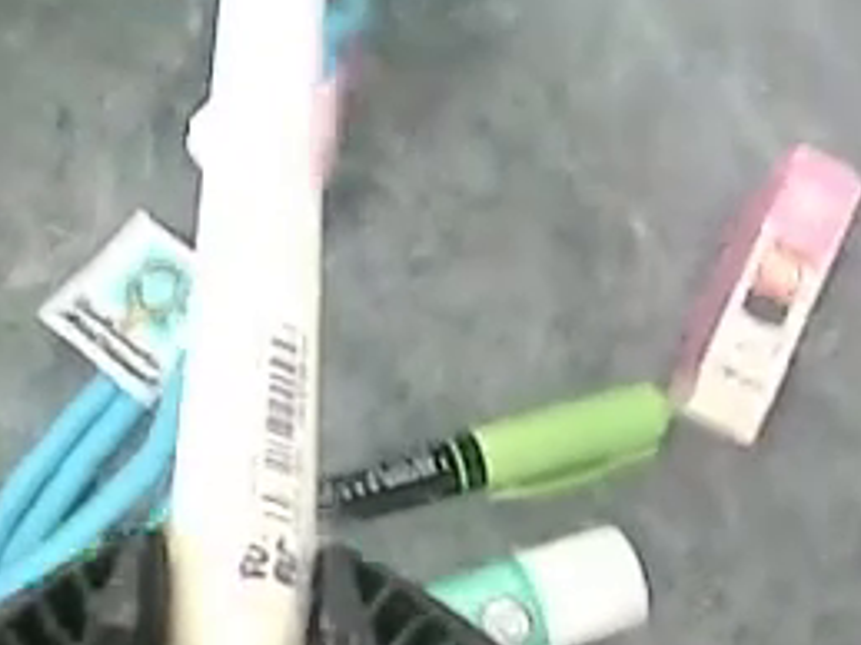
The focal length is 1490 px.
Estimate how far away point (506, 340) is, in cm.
30.6
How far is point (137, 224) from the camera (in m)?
0.296
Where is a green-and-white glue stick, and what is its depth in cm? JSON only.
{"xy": [570, 590], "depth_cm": 28.4}
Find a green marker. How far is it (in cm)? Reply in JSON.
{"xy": [563, 447], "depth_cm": 29.5}
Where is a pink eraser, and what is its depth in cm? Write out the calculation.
Pixel: (769, 274)
Edges: (706, 425), (823, 153)
Span in pixels = √((823 - 706)² + (425 - 153)²) = 296 px
Actual span ≈ 6.1 cm
Depth = focal length · actual span / span in pixels = 1490 · 6.1 / 296 = 30.7 cm
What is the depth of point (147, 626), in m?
0.126
